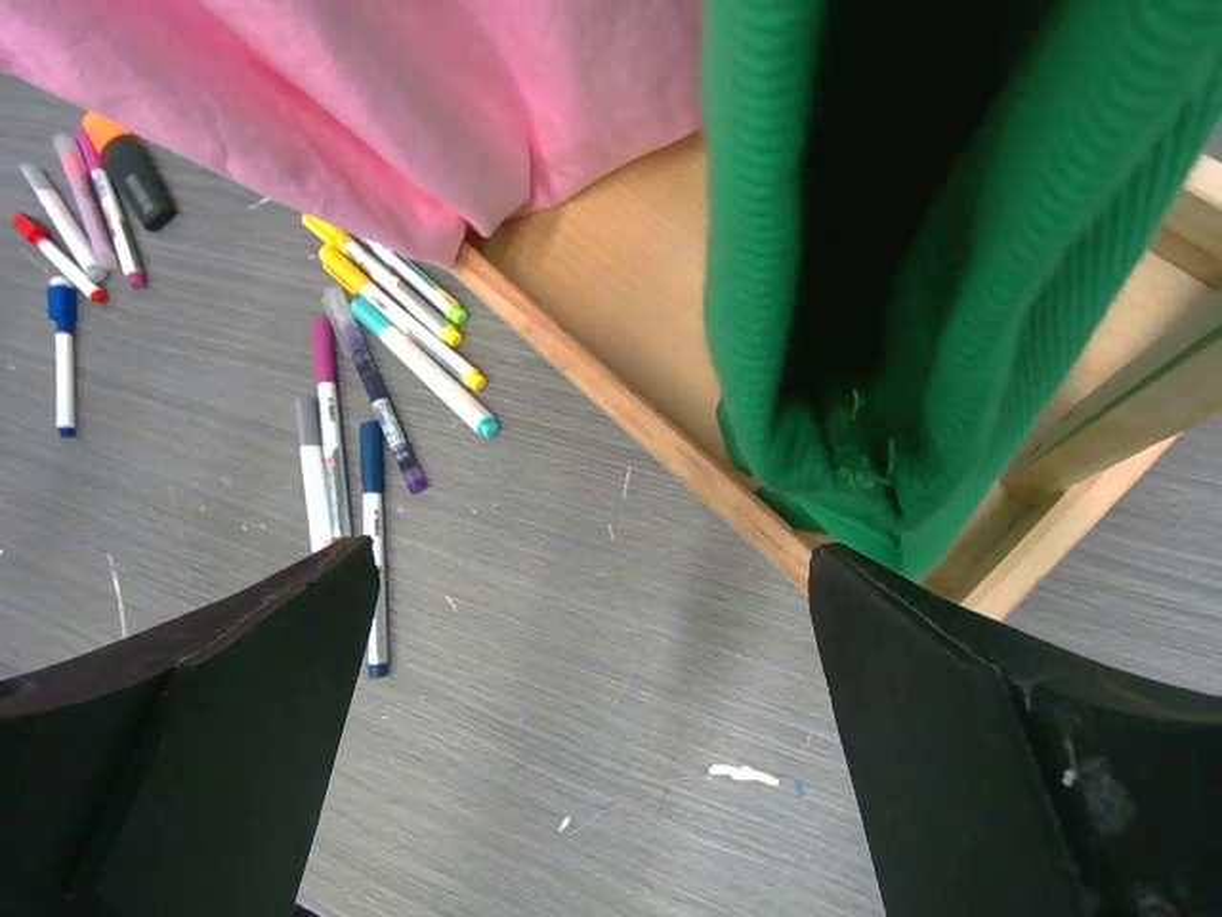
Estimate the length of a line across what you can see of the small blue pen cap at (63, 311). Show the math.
Actual size ≈ 3.7 cm
Edge pixels: (63, 277), (63, 331)
Apparent size = 331 − 277 = 54 px
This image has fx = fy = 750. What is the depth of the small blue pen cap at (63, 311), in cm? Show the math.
Depth = focal length × actual size ÷ apparent size = 750 × 3.7 ÷ 54 = 51.4 cm
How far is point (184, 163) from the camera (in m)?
0.511
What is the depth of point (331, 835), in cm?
39.5
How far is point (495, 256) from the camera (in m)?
0.426
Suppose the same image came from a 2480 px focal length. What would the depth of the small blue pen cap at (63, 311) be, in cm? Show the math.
Depth = focal length × actual size ÷ apparent size = 2480 × 3.7 ÷ 54 = 169.9 cm
